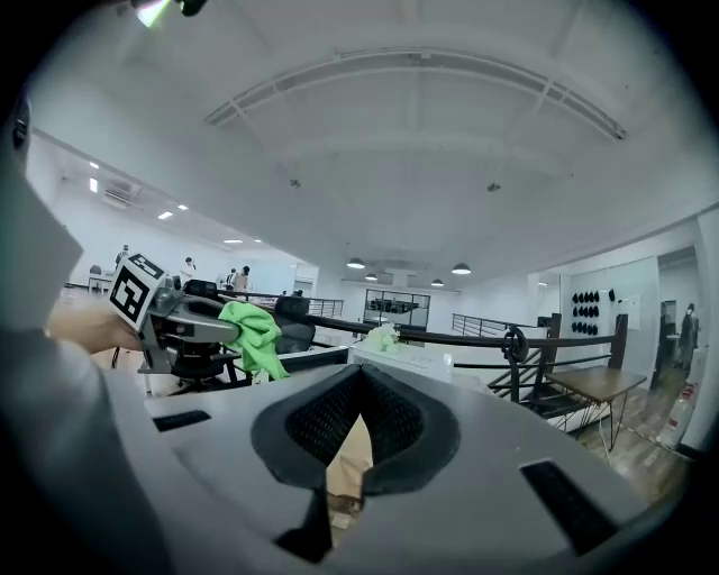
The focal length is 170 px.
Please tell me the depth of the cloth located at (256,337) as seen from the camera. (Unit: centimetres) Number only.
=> 21.7
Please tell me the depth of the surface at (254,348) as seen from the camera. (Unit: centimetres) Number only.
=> 21.6
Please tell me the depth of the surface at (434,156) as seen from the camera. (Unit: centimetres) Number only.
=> 225.5
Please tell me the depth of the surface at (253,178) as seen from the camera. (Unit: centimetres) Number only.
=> 242.5
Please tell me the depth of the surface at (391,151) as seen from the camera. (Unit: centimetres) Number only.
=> 231.9
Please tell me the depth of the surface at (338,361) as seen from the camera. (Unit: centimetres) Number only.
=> 66.5
